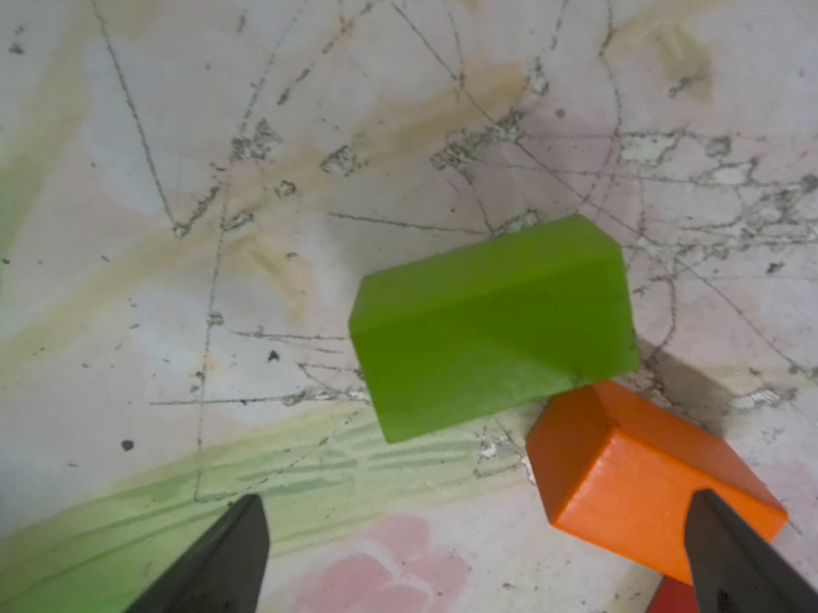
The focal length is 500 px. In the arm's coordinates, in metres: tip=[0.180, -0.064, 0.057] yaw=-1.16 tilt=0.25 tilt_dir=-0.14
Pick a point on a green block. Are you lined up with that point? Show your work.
Green block: pixel (499, 324)
Going straight down, the gripper lands at: (456, 385)
Gap right in the image ~ 0.007 m
Gap up in the image ~ 0.030 m
Image right, in the arm's axes = (cos(yaw), sin(yaw)) = (cos(-1.16), sin(-1.16)) = (0.399, -0.917)
Image up, in the arm's axes = (-sin(yaw), cos(yaw)) = (0.917, 0.399)
Move = gap right * image right + gap up * image up = 0.007 * (0.399, -0.917) + 0.030 * (0.917, 0.399) = (0.030, 0.006) m
Goal = tip + move = (0.180, -0.064) + (0.030, 0.006) = (0.210, -0.058) m
Length of the move = sqrt(0.030**2 + 0.006**2) = 0.031 m
Lined up (within 0.02 m)? 0.031 >= 0.02, so no
